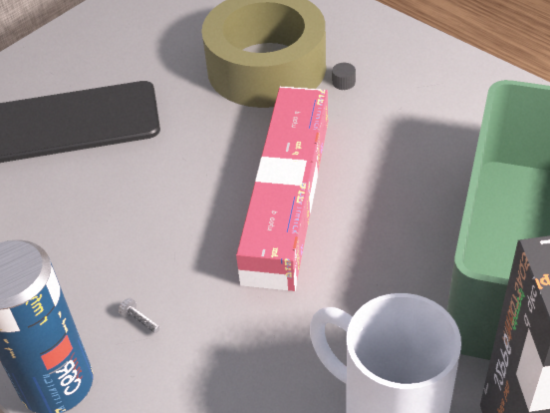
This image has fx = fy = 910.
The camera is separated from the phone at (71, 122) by 0.824 meters.
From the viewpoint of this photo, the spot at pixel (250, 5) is 0.864 meters away.
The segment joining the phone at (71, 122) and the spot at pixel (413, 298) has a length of 0.404 meters.
